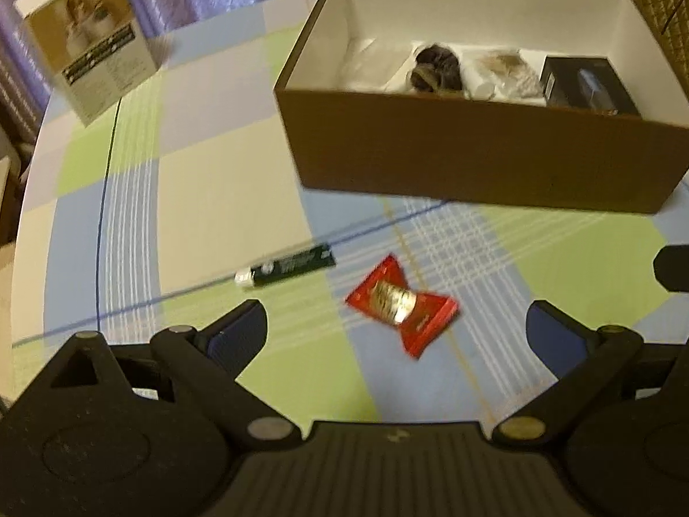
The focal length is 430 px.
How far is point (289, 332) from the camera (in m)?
0.317
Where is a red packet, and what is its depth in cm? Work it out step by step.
Position in the image: (382, 296)
Opposite edges: (368, 275), (439, 333)
Size in pixels = √((439 - 368)² + (333 - 275)²) = 92 px
True size ≈ 6.9 cm
Distance = focal length · true size / size in pixels = 430 · 6.9 / 92 = 32.2 cm
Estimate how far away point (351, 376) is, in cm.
29.6
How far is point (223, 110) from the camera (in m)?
0.463
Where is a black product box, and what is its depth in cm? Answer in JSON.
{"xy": [572, 80], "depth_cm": 41.1}
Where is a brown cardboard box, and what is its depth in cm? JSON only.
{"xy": [418, 145], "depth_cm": 32.7}
